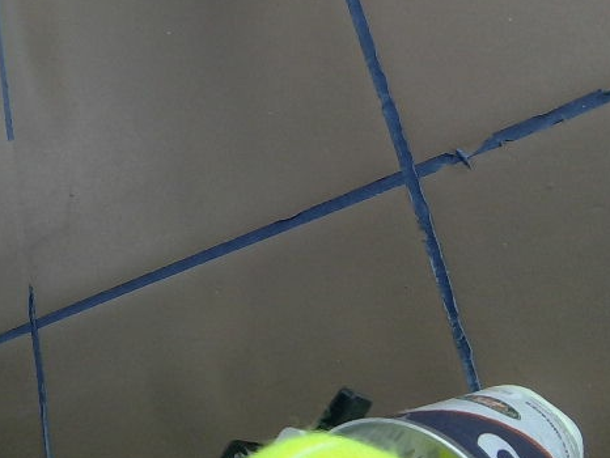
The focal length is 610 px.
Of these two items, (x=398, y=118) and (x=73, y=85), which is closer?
(x=398, y=118)

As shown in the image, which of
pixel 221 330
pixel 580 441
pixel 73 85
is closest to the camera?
pixel 580 441

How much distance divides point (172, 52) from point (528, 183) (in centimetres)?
33.2

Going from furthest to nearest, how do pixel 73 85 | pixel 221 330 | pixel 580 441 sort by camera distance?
1. pixel 73 85
2. pixel 221 330
3. pixel 580 441

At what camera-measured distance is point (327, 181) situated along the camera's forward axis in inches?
18.03

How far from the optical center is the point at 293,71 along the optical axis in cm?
48.5

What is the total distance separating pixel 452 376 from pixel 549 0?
0.820ft

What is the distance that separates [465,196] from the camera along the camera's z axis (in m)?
0.409

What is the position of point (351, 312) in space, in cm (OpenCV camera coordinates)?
(3.3, 6.0, 43.5)

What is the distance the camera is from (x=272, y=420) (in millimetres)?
453

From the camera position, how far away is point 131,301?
0.532m

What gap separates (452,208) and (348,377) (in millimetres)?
138

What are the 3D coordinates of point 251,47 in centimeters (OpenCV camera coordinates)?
(-4.4, -15.1, 50.7)

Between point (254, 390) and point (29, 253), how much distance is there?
0.299 meters

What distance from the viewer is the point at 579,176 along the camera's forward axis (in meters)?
0.379

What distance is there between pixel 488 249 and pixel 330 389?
148mm

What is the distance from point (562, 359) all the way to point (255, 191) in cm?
25.1

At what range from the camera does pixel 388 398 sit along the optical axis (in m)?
0.414

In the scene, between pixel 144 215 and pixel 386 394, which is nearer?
pixel 386 394

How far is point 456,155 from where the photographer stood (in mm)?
416

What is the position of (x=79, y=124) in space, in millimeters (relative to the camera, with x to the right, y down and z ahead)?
(-225, -104, 595)

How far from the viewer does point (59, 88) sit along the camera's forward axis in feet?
2.019

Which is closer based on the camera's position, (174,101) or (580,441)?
(580,441)
